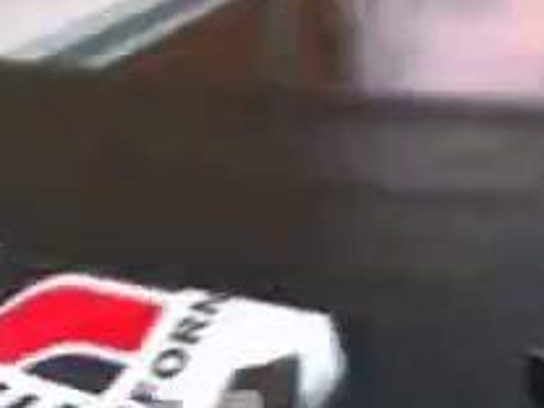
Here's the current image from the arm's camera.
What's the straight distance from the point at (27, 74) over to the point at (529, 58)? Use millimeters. 2587
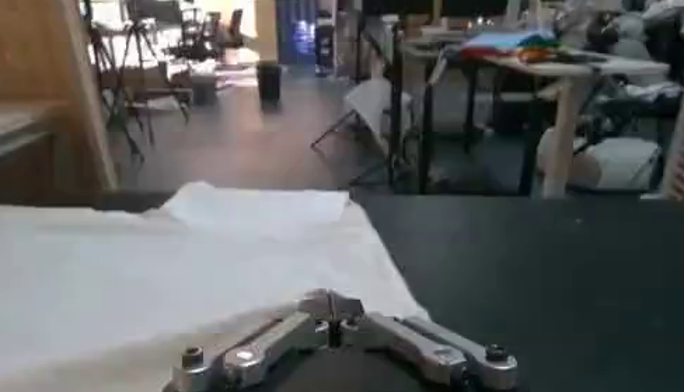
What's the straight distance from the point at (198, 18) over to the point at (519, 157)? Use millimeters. 4171
